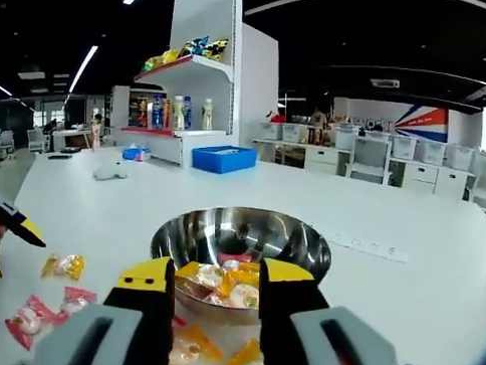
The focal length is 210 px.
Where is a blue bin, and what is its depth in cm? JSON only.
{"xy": [214, 158], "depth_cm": 90.3}
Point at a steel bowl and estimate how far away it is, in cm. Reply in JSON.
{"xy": [197, 235], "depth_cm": 28.3}
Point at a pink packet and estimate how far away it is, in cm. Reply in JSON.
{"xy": [76, 298], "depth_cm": 17.6}
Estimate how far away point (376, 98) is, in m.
5.227
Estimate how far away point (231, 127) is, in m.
1.185
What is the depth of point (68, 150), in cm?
138.9
